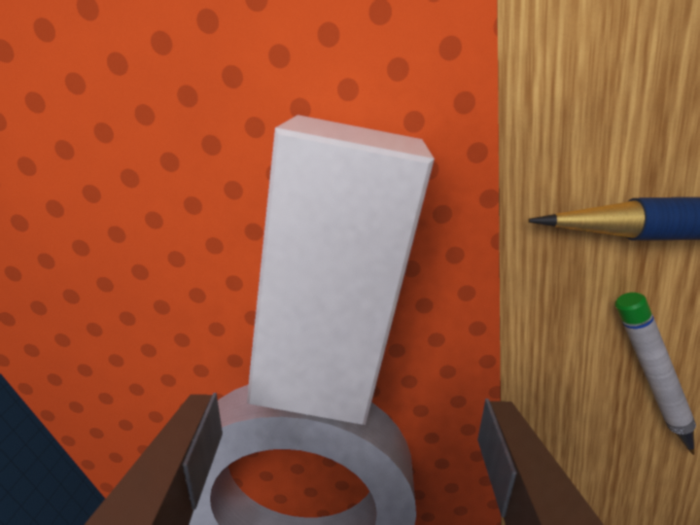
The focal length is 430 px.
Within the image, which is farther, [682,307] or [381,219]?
[682,307]

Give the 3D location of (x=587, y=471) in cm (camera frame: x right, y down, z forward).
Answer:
(11.4, 10.0, 20.8)

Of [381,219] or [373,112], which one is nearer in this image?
[381,219]

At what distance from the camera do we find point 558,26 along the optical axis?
13.4 centimetres

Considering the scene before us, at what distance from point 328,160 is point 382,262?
0.033 metres

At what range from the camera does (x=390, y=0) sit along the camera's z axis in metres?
0.134

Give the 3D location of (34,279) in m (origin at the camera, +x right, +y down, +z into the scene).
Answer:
(-0.133, 0.007, 0.183)

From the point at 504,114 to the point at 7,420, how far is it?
0.515 m

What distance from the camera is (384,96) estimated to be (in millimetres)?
146

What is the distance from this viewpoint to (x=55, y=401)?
0.690 ft

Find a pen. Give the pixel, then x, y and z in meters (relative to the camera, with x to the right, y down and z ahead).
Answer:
(656, 366), at (0.120, 0.041, 0.170)

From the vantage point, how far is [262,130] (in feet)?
0.500

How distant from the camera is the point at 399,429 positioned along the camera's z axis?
0.204 metres

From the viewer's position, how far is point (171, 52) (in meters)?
0.144

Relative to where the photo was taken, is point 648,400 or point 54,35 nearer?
point 54,35

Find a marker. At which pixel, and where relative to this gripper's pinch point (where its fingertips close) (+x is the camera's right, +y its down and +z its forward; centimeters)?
[635,219], offset (9.5, -6.0, 1.5)

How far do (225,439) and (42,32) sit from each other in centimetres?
16.3

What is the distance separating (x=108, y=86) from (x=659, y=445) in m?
0.272

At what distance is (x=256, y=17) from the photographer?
0.138m

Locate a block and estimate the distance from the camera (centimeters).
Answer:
(332, 263), 13.0 centimeters
